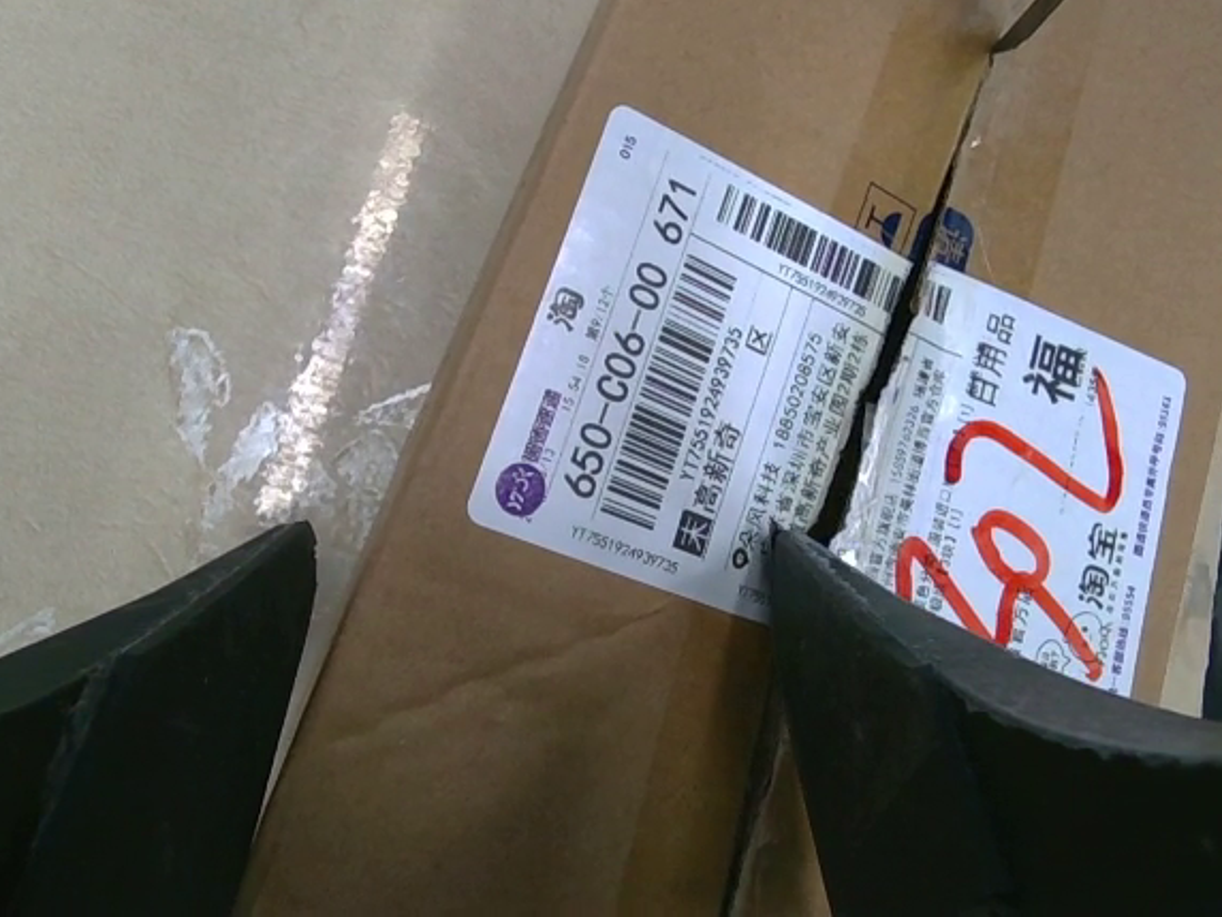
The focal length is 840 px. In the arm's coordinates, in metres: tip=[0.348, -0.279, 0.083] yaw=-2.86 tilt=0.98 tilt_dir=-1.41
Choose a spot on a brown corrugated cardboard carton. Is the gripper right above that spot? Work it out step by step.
Brown corrugated cardboard carton: at (528, 740)
Spot straight below the gripper: (536, 548)
Gap right in the image ≈ -0.003 m
Gap up in the image ≈ -0.028 m
Image right, in the arm's axes = (cos(yaw), sin(yaw)) = (cos(-2.86), sin(-2.86)) = (-0.961, -0.278)
Image up, in the arm's axes = (-sin(yaw), cos(yaw)) = (0.278, -0.961)
Move = gap right × image right + gap up × image up = -0.003 × (-0.961, -0.278) + (-0.028) × (0.278, -0.961) = (-0.005, 0.028) m
New position = tip + move = (0.348, -0.279) + (-0.005, 0.028) = (0.343, -0.251) m
Length of the move = √((-0.005)² + 0.028²) = 0.028 m
Lined up (within 0.02 m)? 0.028 ≥ 0.02, so no
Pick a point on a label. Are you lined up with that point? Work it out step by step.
Label: at (699, 355)
Spot straight below the gripper: (536, 548)
Gap right in the image ≈ 0.025 m
Gap up in the image ≈ 0.032 m
Image right, in the arm's axes = (cos(yaw), sin(yaw)) = (cos(-2.86), sin(-2.86)) = (-0.961, -0.278)
Image up, in the arm's axes = (-sin(yaw), cos(yaw)) = (0.278, -0.961)
Move = gap right × image right + gap up × image up = 0.025 × (-0.961, -0.278) + 0.032 × (0.278, -0.961) = (-0.015, -0.038) m
New position = tip + move = (0.348, -0.279) + (-0.015, -0.038) = (0.333, -0.317) m
Length of the move = √((-0.015)² + (-0.038)²) = 0.041 m
Lined up (within 0.02 m)? 0.041 ≥ 0.02, so no
